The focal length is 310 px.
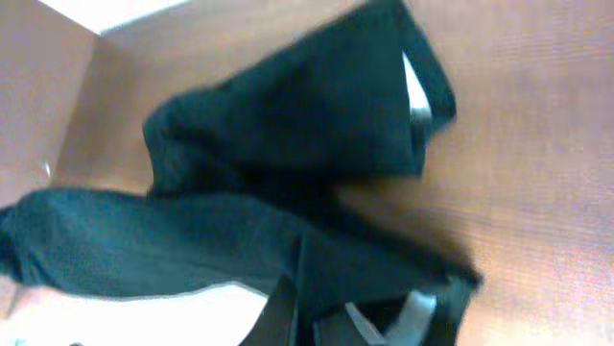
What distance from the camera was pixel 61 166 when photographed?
0.824 m

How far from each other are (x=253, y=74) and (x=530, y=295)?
436mm

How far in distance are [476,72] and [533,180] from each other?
0.404 ft

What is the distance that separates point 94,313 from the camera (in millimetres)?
581

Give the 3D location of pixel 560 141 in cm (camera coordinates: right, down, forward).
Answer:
(22.5, -2.6, 27.0)

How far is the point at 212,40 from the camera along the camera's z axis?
0.592m

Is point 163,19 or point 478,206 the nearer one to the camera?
point 478,206

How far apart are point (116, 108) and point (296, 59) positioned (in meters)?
0.529

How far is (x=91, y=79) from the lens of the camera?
86.5 centimetres

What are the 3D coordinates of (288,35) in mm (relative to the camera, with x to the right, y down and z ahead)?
(-25, -213, 485)

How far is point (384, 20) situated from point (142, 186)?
0.510 metres

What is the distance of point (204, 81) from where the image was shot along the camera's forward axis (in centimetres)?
57.3

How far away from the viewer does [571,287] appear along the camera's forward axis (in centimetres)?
24.3

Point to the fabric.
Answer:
[288, 143]

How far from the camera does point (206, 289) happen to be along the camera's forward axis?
1.451ft

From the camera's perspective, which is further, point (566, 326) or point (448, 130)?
point (448, 130)

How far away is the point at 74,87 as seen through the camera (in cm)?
86.2

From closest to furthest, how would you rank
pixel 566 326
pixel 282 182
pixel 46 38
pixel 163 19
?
pixel 566 326 < pixel 282 182 < pixel 163 19 < pixel 46 38
